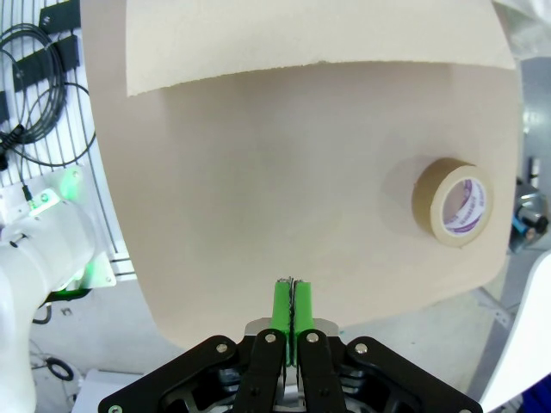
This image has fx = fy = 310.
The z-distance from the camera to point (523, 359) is 65 cm.
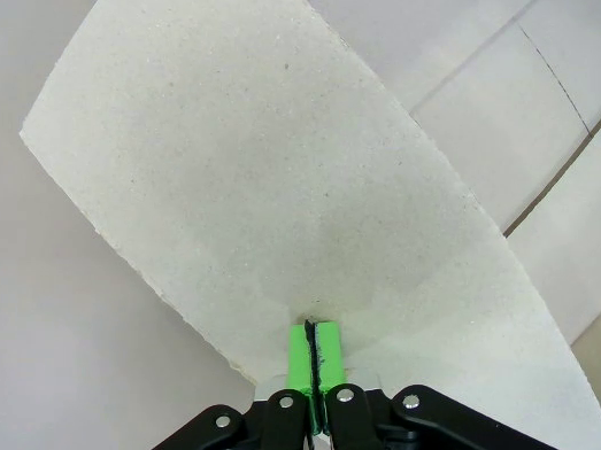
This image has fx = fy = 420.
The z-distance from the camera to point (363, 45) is 22 cm.
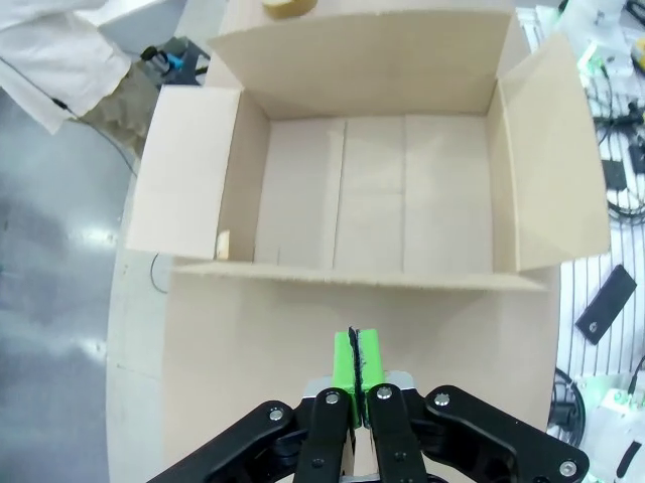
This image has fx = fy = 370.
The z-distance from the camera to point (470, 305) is 45 cm.
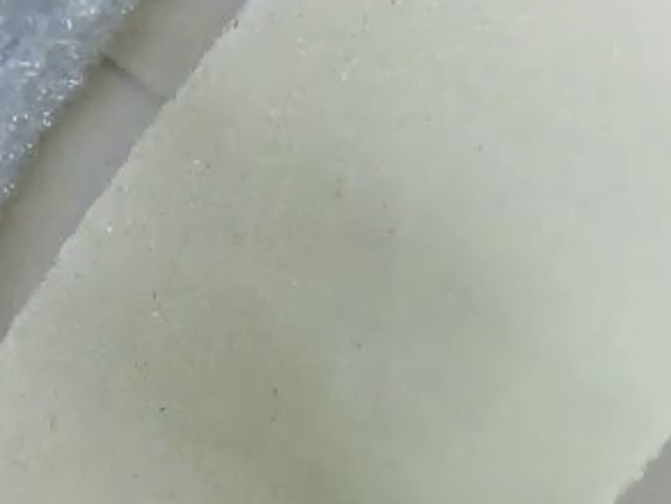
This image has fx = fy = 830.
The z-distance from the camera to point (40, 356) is 12 cm.
